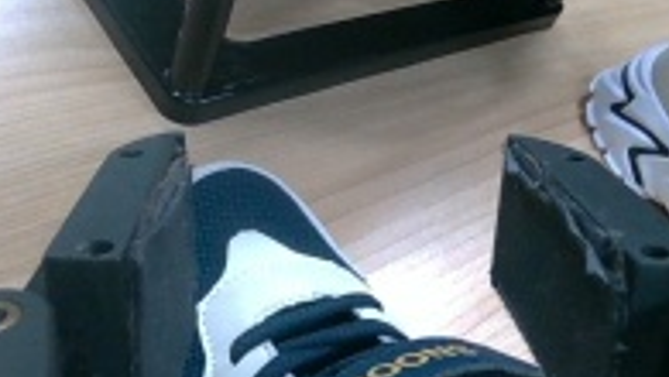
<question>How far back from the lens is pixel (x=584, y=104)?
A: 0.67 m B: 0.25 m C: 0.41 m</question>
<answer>C: 0.41 m</answer>
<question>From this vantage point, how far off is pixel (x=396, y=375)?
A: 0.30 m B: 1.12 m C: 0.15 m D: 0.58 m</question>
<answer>C: 0.15 m</answer>
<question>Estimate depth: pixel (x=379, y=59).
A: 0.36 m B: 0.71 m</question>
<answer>A: 0.36 m</answer>
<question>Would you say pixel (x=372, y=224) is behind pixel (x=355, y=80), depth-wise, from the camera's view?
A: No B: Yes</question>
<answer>A: No</answer>
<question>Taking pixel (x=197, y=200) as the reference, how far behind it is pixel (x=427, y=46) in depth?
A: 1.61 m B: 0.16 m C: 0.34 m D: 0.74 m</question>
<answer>B: 0.16 m</answer>
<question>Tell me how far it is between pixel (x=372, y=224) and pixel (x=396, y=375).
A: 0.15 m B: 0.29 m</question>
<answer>A: 0.15 m</answer>
